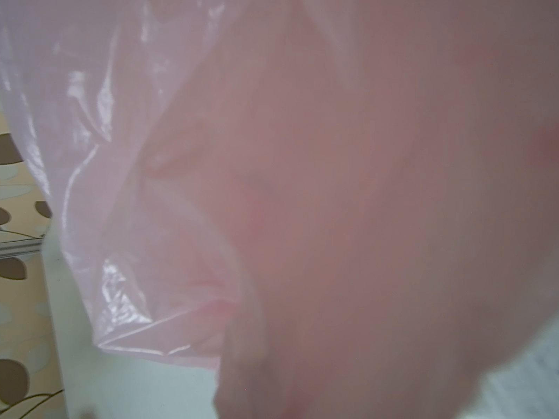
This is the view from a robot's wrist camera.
**How far is the spot at pixel (96, 401) from where the picture was taken?**
0.391 m

**Compute the depth of the spot at pixel (44, 300) in camera coordinates.**
0.685 m

**Which is more close to camera, the spot at pixel (10, 320) or the spot at pixel (63, 357)?**
the spot at pixel (63, 357)

